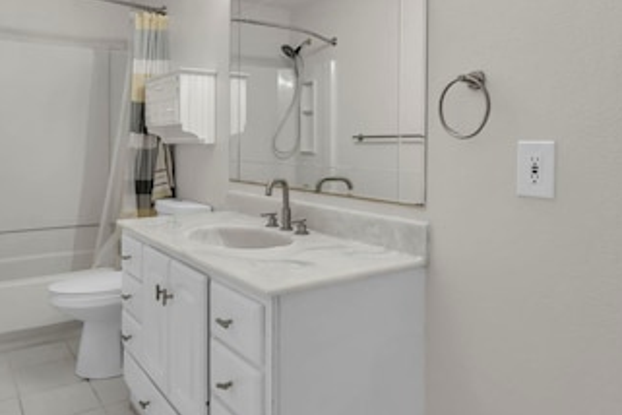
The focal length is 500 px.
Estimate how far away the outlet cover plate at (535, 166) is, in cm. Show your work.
Endpoints: (535, 140), (535, 198)
Physical size ~ 12.9 cm
Size in pixels = 198 - 140 = 58 px
Depth = focal length * physical size / size in pixels = 500 * 12.9 / 58 = 111.2 cm
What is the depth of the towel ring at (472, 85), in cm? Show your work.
Endpoints: (465, 72), (465, 140)
Physical size ~ 16.7 cm
Size in pixels = 140 - 72 = 68 px
Depth = focal length * physical size / size in pixels = 500 * 16.7 / 68 = 122.8 cm
